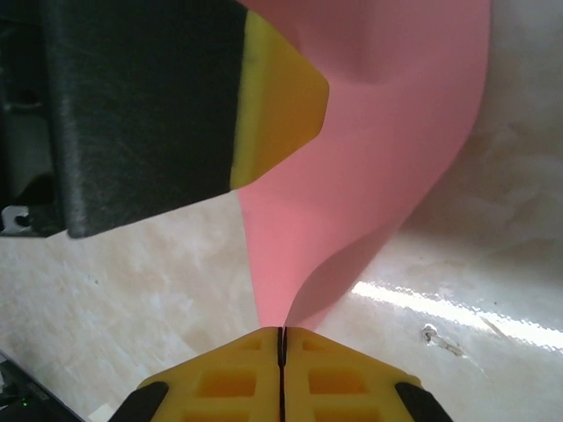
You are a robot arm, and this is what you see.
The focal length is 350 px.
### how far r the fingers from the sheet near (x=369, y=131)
approximately 73 mm

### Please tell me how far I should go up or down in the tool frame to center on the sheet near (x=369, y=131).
up: 47 mm

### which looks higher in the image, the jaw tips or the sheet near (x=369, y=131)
the sheet near (x=369, y=131)

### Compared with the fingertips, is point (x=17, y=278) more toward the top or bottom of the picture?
top

